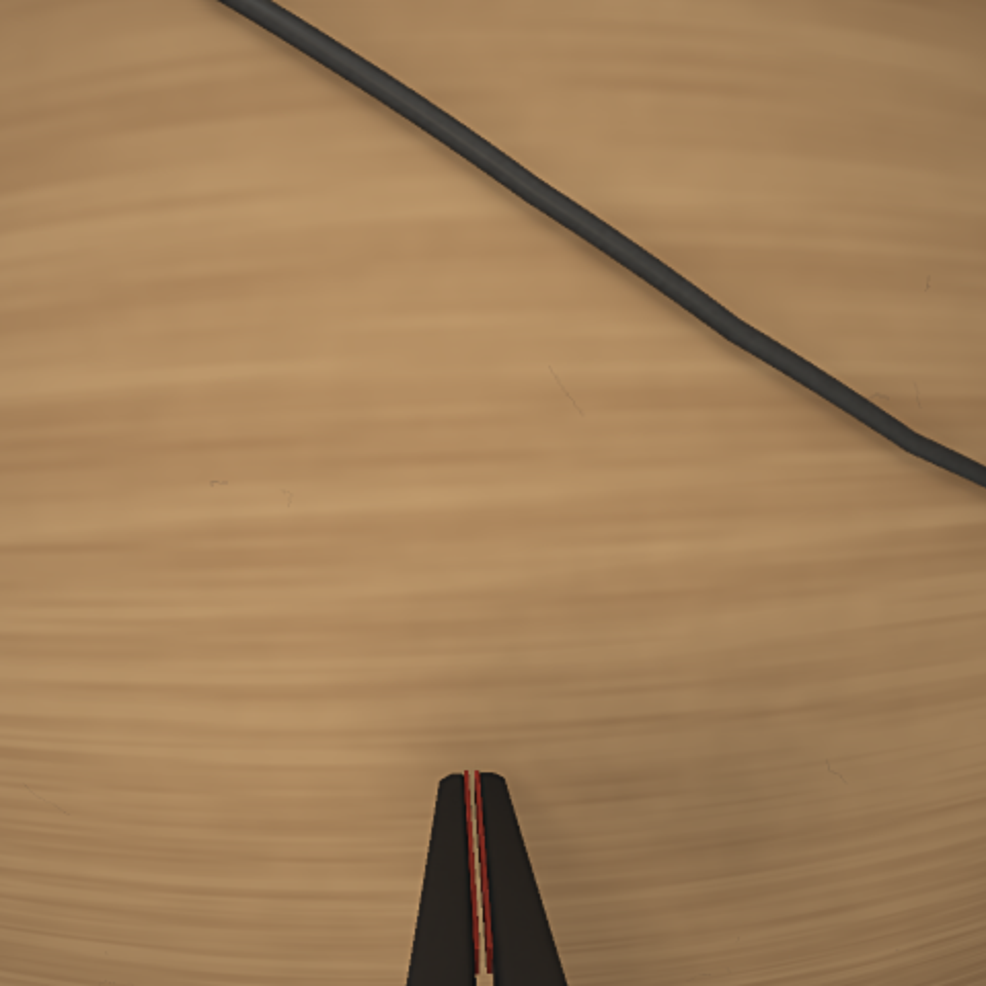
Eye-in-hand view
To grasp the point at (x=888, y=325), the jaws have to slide right.
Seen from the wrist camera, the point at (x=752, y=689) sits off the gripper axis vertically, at 0.015 m up.
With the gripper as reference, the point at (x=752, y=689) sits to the right.
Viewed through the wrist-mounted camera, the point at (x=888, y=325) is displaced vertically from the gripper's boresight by 0.082 m up.
